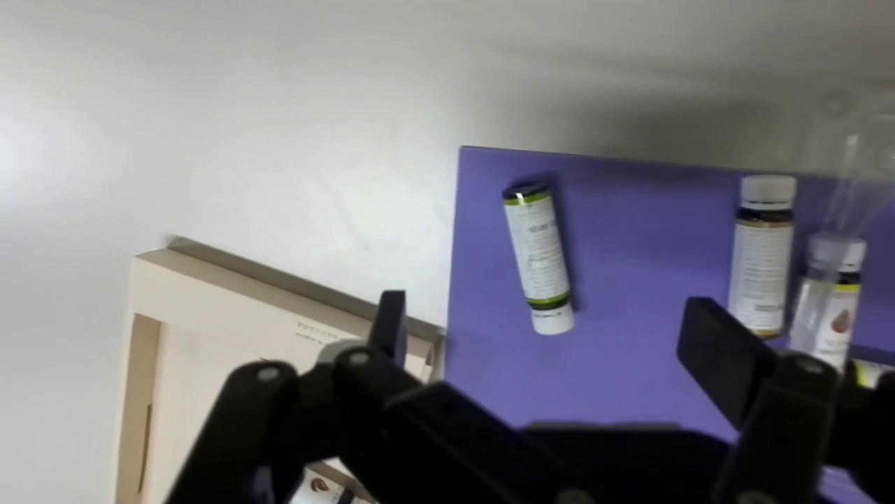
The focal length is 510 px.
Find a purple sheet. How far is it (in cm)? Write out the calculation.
Position in the image: (645, 211)
Edges: (450, 283), (725, 300)
Size in the image = sqrt((725 - 450)**2 + (300 - 283)**2) = 276 px
Physical size ~ 15.0 cm
Distance = focal length * physical size / size in the image = 510 * 15.0 / 276 = 27.7 cm
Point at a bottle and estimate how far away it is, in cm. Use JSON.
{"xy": [763, 233], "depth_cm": 24.6}
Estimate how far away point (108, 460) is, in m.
0.388
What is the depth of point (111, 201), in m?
0.326
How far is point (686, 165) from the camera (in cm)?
26.2
